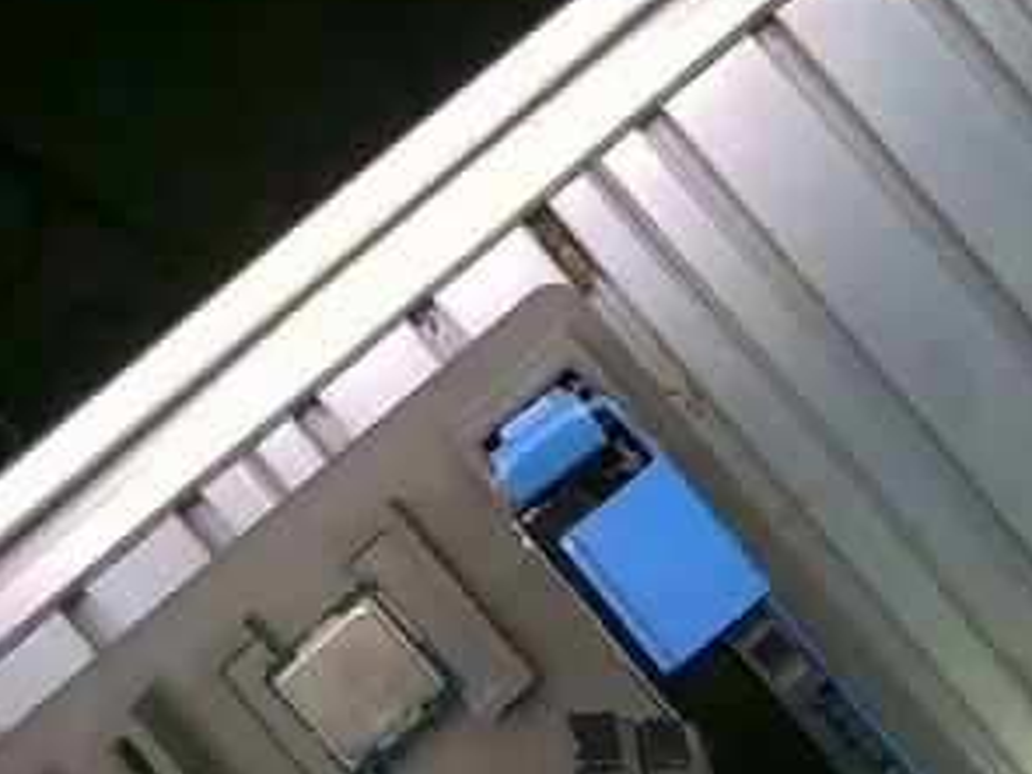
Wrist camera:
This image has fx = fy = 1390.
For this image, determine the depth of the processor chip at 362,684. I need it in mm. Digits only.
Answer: 345
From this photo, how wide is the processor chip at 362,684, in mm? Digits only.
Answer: 33
